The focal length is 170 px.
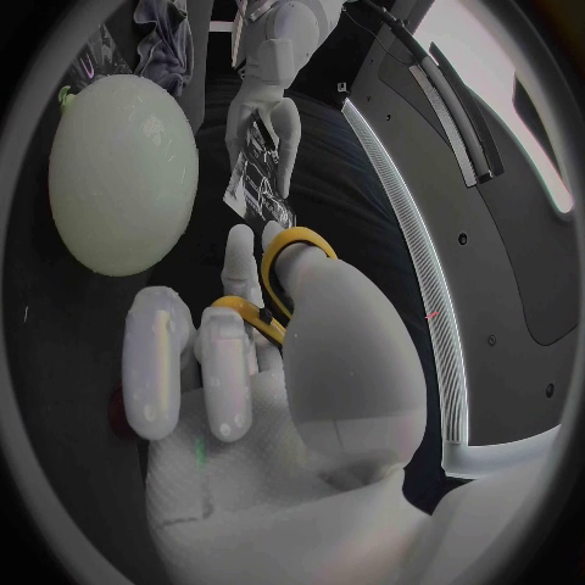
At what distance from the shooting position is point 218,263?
0.635m

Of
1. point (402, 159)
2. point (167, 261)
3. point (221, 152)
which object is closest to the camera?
point (167, 261)

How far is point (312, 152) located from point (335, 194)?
0.375 metres

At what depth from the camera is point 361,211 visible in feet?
3.721

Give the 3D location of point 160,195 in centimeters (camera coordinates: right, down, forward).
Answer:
(-10.0, -6.1, 9.8)

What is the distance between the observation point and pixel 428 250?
106.5cm

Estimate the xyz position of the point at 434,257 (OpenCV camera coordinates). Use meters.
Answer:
(1.200, -0.222, 1.016)

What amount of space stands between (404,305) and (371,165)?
1.350 meters

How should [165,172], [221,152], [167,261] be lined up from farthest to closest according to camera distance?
1. [221,152]
2. [167,261]
3. [165,172]

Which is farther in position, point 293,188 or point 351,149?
point 351,149

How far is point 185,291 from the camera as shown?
1.826ft

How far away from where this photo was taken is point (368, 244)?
1.050 m

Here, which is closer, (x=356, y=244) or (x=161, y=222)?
(x=161, y=222)

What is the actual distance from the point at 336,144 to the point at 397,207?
79.3cm

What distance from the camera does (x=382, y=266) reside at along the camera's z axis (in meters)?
1.043

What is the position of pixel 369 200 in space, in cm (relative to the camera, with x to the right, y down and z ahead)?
(71.6, -63.6, 124.4)

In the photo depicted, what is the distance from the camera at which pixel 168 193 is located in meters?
0.105

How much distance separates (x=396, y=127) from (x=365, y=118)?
55.1cm

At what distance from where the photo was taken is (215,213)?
2.259 ft

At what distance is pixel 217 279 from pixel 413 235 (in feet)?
5.127

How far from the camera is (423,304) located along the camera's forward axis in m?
1.126

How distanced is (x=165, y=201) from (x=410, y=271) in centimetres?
157.1

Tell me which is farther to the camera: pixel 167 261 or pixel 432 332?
pixel 432 332
